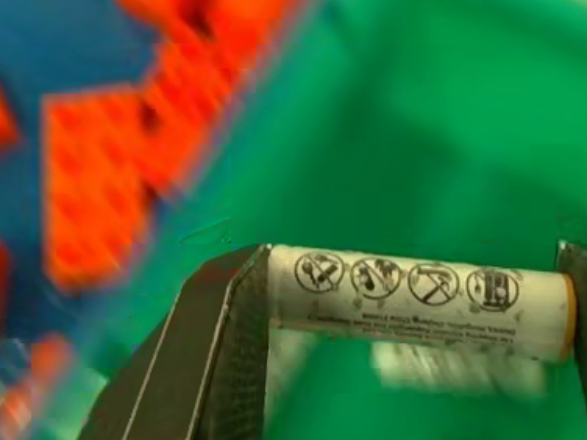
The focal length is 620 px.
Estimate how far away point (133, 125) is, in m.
0.193
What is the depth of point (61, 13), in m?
0.219
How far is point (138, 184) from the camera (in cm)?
18.7
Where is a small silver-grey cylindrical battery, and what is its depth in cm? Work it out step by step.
Location: (356, 295)
Edges: (269, 285), (575, 319)
Span in the image = √((575 − 269)² + (319 − 285)²) = 308 px
Physical span ≈ 4.7 cm
Distance = focal length × physical span ÷ span in the image = 620 × 4.7 ÷ 308 = 9.5 cm
